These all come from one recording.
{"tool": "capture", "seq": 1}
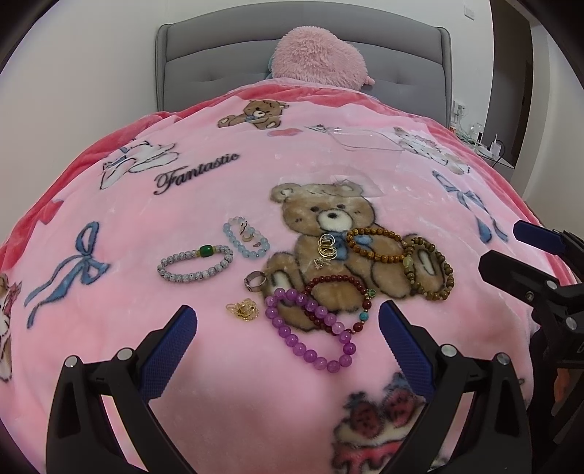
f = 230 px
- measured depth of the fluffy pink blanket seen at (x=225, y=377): 0.135 m.
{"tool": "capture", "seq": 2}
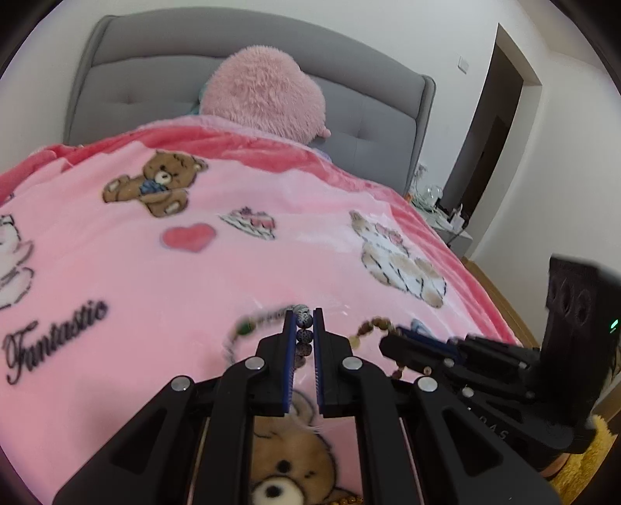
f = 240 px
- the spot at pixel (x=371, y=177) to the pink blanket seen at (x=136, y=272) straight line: 0.893 m.
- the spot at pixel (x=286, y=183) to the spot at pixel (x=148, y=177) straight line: 0.295 m.
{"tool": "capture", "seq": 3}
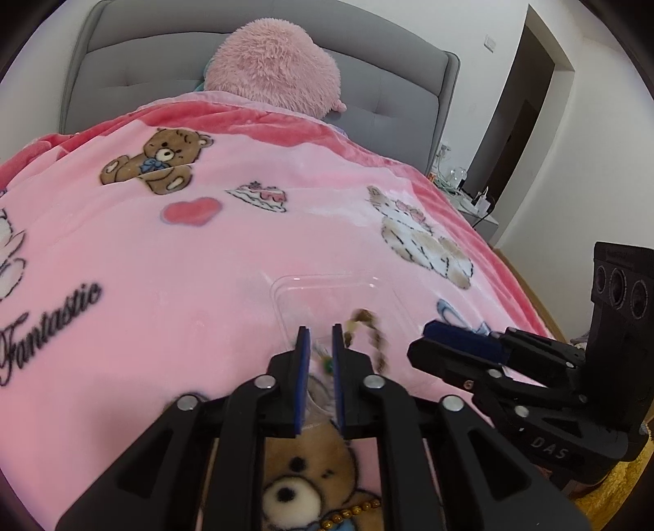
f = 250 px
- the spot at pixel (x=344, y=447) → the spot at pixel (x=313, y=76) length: 0.799 m.
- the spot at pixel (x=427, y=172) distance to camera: 0.952 m.
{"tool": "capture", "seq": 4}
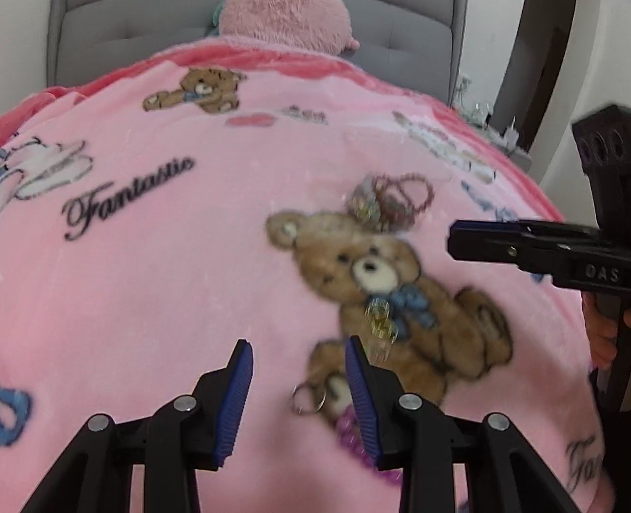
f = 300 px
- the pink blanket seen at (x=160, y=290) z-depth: 0.193 m.
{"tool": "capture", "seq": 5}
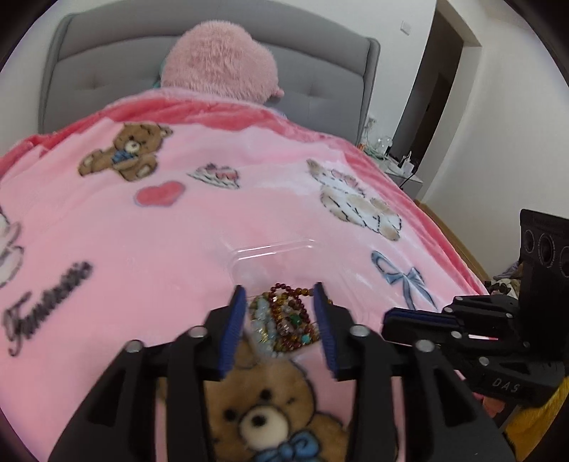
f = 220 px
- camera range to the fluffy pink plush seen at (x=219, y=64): 0.489 m.
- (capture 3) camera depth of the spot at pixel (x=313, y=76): 0.550 m.
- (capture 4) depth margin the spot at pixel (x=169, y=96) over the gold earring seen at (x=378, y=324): 0.257 m.
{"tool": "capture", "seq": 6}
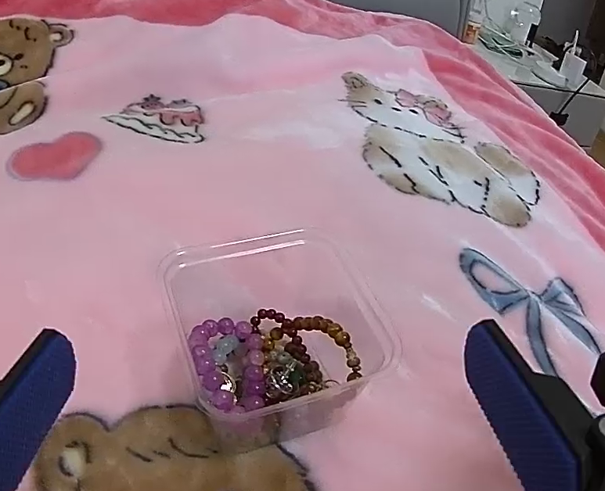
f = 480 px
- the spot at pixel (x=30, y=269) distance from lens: 0.274 m.
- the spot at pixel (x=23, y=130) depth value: 0.374 m.
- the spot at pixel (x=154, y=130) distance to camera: 0.418 m.
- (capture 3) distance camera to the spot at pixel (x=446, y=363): 0.110 m.
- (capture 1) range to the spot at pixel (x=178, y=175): 0.338 m.
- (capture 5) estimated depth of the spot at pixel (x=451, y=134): 1.469 m.
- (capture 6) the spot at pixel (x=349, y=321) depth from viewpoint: 0.302 m.
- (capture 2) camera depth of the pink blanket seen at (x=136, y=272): 0.226 m.
